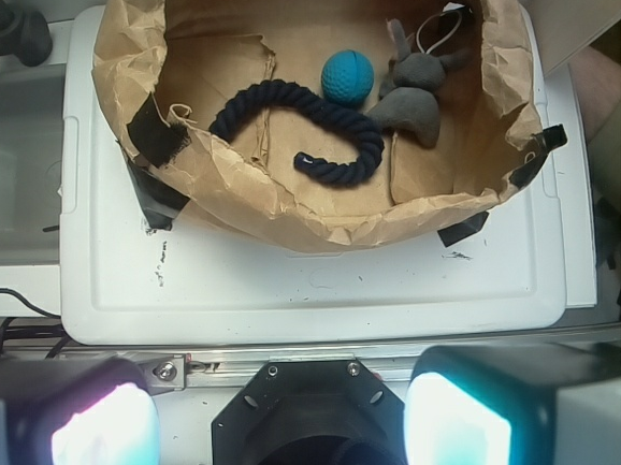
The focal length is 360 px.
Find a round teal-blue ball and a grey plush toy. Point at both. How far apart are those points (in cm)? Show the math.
Round teal-blue ball: at (347, 70), depth: about 25.6 cm
Grey plush toy: at (407, 105), depth: about 25.5 cm
Difference in the image plane: about 5.1 cm
Depth difference = 25.6 - 25.5 = 0.1 cm
Straight-line distance = sqrt(difference in the image plane^2 + depth difference^2) = sqrt(5.1^2 + 0.1^2) = 5.1 cm
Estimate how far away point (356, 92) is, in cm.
26.2
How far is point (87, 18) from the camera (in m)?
0.297
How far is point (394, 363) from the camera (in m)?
0.273
